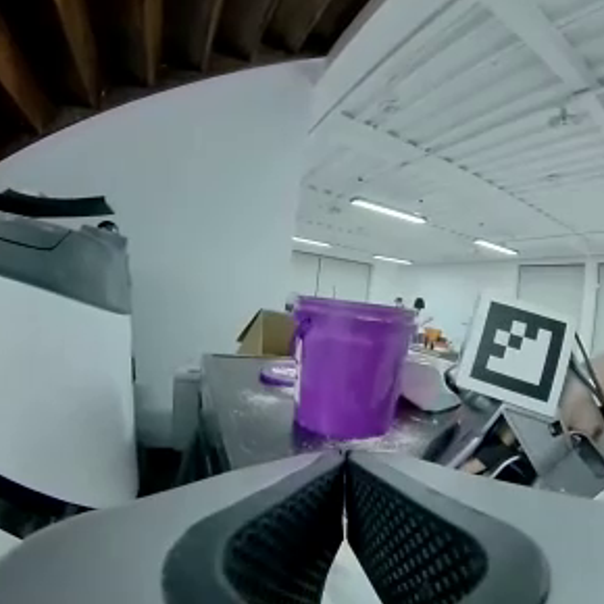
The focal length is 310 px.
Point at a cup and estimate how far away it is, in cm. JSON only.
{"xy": [350, 363], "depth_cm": 36.0}
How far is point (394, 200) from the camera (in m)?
4.394
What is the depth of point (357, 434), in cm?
36.4
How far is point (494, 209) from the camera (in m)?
4.262
